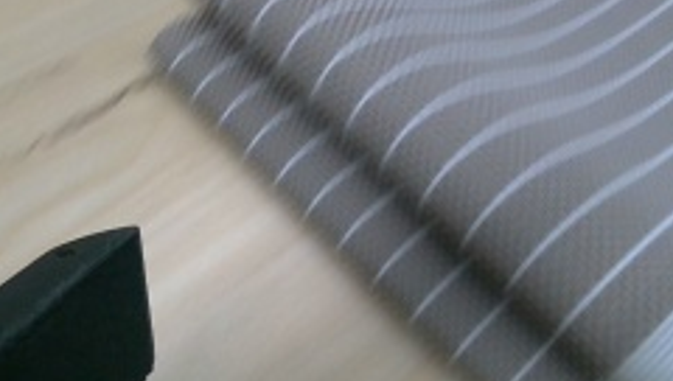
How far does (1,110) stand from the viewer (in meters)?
0.194

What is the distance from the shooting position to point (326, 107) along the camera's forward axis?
0.523ft

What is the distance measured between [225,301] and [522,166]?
81 millimetres

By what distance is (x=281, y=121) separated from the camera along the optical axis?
0.174 meters

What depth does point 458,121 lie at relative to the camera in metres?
0.148

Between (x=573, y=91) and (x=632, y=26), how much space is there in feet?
0.146

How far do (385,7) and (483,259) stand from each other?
0.082 meters

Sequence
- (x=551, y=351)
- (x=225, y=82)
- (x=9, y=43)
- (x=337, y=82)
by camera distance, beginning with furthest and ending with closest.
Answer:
(x=9, y=43) > (x=225, y=82) > (x=337, y=82) > (x=551, y=351)

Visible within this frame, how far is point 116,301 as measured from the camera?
7.9 centimetres

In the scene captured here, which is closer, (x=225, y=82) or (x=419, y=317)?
(x=419, y=317)

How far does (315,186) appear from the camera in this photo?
0.163 metres

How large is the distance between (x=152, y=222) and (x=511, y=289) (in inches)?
3.82

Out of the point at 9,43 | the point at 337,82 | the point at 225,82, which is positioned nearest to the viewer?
the point at 337,82

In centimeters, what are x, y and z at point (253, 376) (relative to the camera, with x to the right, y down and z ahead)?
(-1.9, 4.4, 14.6)

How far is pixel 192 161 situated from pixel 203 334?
53 millimetres

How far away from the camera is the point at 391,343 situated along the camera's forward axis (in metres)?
0.148

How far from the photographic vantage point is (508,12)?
0.652ft

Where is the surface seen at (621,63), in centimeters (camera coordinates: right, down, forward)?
(8.9, -4.0, 18.4)

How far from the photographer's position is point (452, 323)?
14.1 cm

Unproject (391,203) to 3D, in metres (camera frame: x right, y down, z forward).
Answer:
(0.014, 0.003, 0.157)

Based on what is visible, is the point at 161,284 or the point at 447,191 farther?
the point at 161,284

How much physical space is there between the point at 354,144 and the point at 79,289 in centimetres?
9.6

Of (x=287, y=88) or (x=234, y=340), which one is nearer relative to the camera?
(x=234, y=340)
